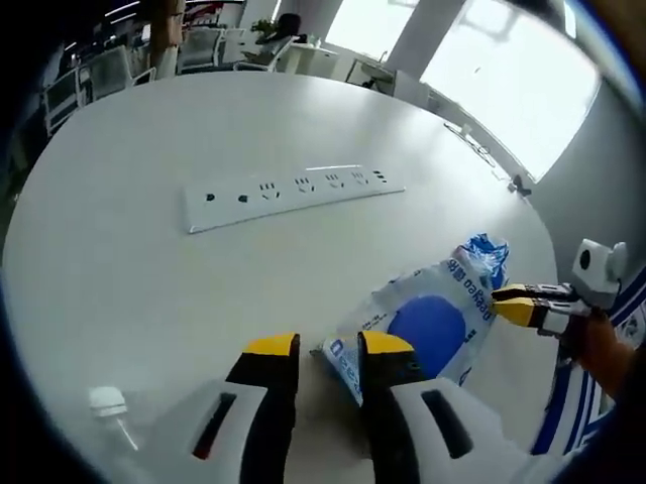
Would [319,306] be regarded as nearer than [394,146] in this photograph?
Yes

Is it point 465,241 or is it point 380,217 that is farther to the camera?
point 465,241

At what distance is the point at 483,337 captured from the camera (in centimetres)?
17.3

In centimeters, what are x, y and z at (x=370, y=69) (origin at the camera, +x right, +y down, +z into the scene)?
(52.7, -215.7, 200.0)

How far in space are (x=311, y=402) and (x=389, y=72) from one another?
120.96 inches

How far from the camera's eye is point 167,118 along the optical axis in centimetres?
23.1

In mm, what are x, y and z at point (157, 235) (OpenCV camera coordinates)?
(-147, -4, 140)

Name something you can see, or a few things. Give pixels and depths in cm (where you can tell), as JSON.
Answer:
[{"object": "white round table", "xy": [121, 262]}, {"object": "white power strip", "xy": [293, 189], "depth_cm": 22.3}]

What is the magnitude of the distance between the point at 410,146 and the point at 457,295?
0.372m

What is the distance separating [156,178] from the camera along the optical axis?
0.168m

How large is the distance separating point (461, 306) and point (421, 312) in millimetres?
69

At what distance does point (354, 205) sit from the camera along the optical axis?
9.52 inches

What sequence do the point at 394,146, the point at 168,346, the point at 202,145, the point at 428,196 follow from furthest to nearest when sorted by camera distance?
the point at 394,146
the point at 428,196
the point at 202,145
the point at 168,346

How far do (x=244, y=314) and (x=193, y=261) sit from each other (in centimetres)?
5.9

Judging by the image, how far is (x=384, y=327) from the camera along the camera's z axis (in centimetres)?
15.5

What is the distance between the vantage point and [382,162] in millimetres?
330

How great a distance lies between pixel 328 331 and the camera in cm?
15.0

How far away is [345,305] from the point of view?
0.168 meters
